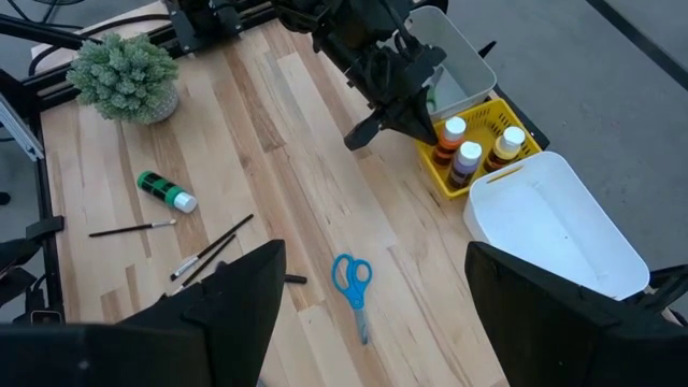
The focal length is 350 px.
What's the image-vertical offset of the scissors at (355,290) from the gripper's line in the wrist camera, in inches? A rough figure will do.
down 10 inches
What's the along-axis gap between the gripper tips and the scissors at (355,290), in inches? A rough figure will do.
12 inches
